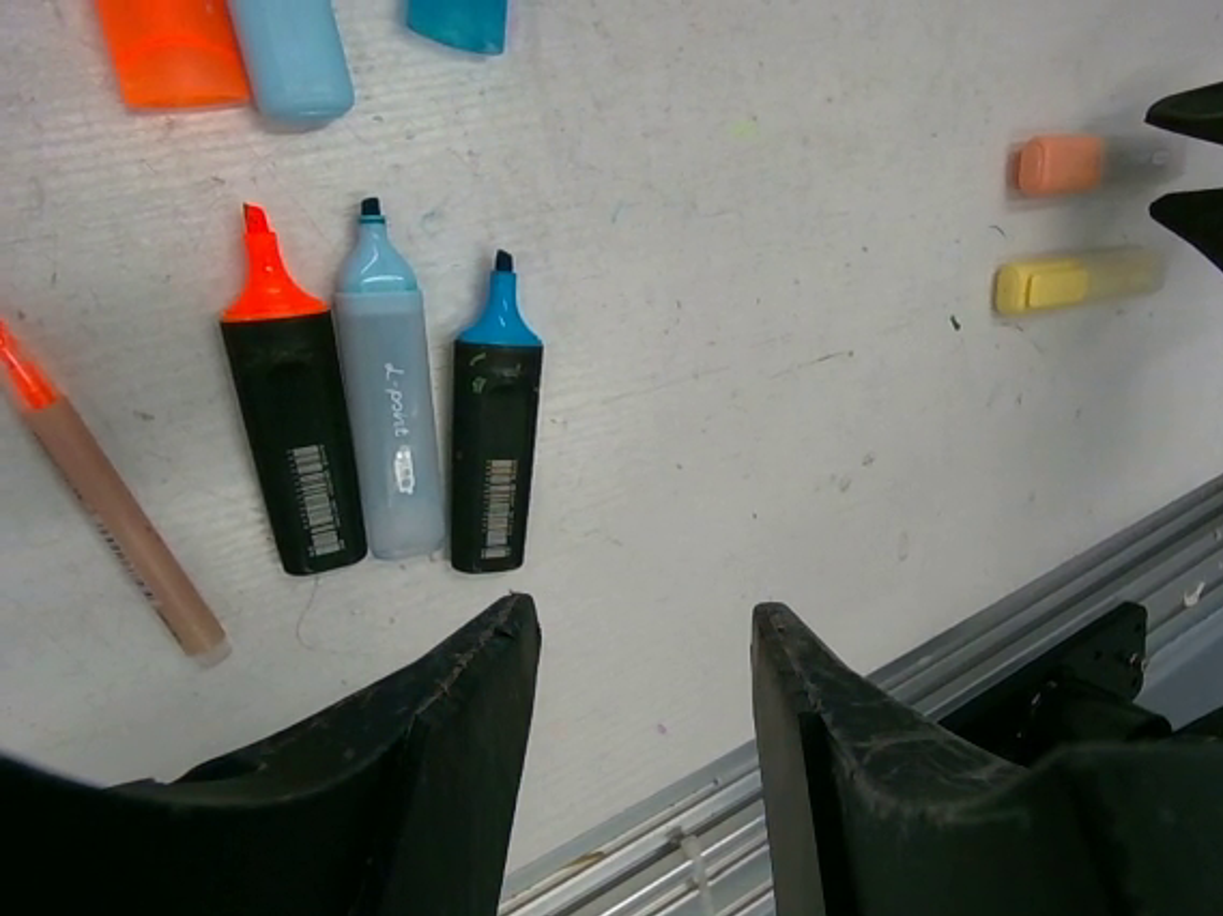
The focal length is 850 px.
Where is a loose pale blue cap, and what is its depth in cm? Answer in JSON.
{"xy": [291, 52], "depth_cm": 20.2}
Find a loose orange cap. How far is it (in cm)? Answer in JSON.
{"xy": [173, 44], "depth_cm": 19.4}
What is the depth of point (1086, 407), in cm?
44.0
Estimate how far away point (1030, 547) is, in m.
0.446
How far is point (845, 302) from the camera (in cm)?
33.6
